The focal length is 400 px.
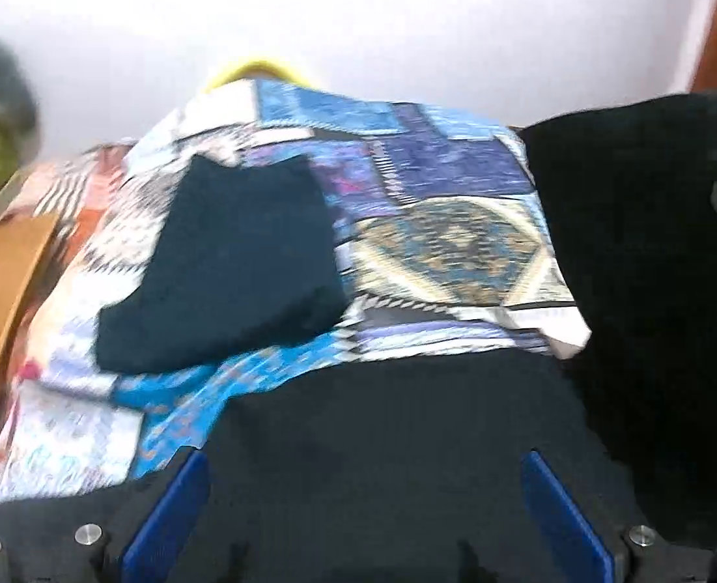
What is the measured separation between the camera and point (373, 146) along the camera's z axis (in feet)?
2.063

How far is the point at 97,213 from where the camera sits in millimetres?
672

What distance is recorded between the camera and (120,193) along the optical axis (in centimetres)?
53.0

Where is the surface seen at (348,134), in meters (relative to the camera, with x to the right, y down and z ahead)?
(-0.018, -0.263, 0.634)

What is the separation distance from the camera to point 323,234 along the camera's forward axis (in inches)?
16.26

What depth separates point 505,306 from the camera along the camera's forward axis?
369mm

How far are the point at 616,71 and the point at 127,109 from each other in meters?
2.185

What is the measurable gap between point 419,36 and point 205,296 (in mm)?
1411

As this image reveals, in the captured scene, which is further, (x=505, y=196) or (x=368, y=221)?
(x=505, y=196)

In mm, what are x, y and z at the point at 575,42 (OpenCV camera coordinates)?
(961, -1174, 1373)

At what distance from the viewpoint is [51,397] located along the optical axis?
0.258 metres

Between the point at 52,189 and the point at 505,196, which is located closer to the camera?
the point at 505,196

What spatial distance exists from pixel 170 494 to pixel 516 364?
0.225m

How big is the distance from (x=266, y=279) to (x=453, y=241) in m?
0.193

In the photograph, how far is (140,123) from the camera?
49.83 inches

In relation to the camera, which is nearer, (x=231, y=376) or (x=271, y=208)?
(x=231, y=376)

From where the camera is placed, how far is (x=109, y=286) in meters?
0.402
